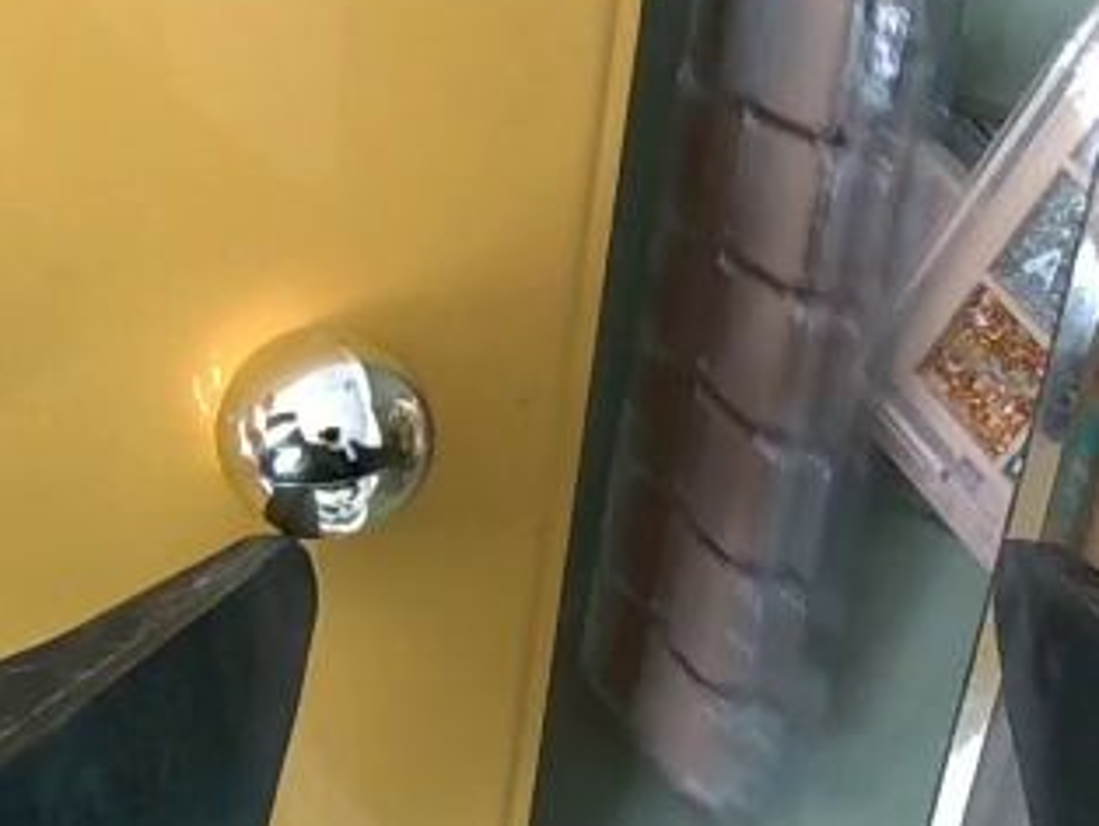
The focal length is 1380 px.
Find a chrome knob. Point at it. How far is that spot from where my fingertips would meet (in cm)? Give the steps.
Where the fingertips would meet: pixel (648, 567), depth ~ 14.9 cm
Chrome knob: pixel (323, 425), depth ~ 14.3 cm
Ahead = object depth - fingertip depth = 14.3 - 14.9 = -0.6 cm
Right of the fingertips ~ -3.4 cm
Down from the fingertips ~ -1.5 cm
Distance = sqrt(ahead**2 + right**2 + down**2) = sqrt((-0.6)**2 + (-3.4)**2 + (-1.5)**2) = 3.8 cm
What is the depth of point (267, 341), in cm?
14.6
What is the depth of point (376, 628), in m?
0.17
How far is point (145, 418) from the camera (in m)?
0.14
